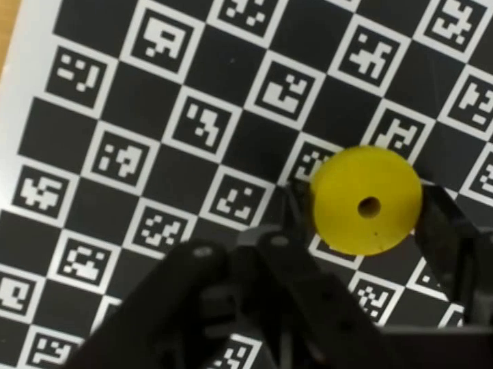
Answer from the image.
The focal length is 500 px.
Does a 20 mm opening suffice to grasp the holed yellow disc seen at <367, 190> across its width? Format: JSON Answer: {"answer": false}
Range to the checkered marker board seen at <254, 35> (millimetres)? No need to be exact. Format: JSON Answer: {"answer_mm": 151}
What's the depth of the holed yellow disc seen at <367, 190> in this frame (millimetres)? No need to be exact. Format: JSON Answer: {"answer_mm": 156}
